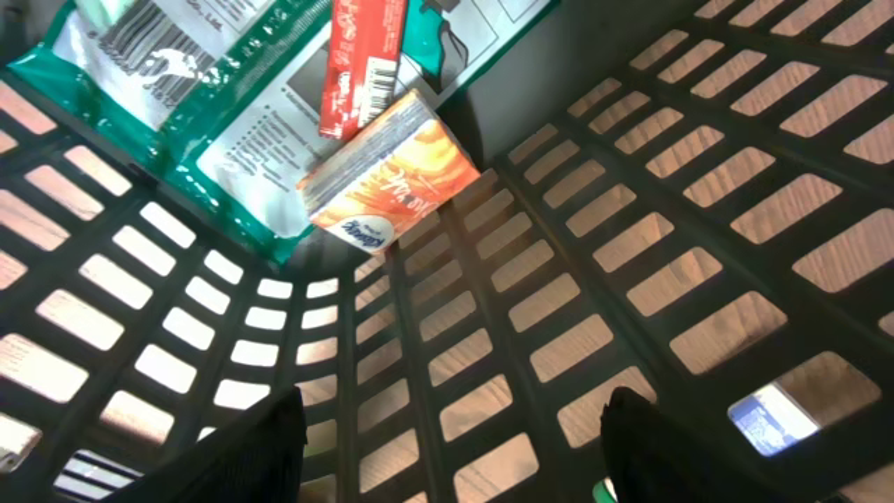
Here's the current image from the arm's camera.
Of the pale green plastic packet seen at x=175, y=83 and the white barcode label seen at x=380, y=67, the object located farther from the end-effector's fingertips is the pale green plastic packet.
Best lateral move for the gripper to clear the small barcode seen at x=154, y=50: right.
